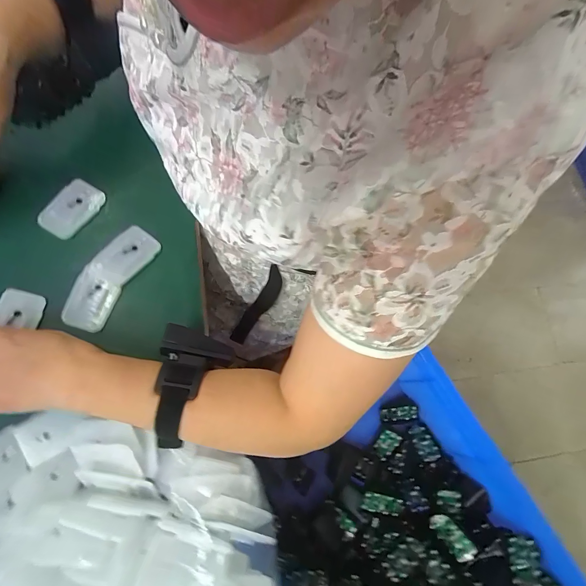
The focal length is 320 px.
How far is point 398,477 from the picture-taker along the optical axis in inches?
21.17

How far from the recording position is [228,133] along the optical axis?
0.209m

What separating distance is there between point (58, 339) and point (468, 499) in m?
0.611

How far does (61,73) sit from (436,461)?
77.8 cm

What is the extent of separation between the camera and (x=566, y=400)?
111.3cm

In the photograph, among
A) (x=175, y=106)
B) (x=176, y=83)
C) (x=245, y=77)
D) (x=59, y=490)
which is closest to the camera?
(x=245, y=77)

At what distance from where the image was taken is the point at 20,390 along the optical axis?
25.3 centimetres

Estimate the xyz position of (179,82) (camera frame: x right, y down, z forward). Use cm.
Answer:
(-7.2, -13.3, 20.9)

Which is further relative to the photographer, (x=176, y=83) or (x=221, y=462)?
(x=221, y=462)

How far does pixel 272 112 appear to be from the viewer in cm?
17.6

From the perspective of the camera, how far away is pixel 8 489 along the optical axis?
10.55 inches

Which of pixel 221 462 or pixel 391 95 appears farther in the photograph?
pixel 221 462

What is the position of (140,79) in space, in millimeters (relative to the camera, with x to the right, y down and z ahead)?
(-113, -156, 243)

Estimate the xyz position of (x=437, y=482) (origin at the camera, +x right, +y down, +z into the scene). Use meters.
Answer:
(0.245, 0.322, 0.521)

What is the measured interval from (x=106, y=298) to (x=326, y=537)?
1.580ft

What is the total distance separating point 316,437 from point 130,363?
0.166 m

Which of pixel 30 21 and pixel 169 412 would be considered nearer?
pixel 169 412

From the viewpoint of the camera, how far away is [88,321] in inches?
13.15

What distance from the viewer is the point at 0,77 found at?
11.68 inches

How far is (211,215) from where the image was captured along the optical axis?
240 millimetres

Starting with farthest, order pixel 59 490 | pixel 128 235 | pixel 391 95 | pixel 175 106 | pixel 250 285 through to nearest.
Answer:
pixel 250 285, pixel 128 235, pixel 59 490, pixel 175 106, pixel 391 95

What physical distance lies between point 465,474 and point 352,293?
1.714 feet

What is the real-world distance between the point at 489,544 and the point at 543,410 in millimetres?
939
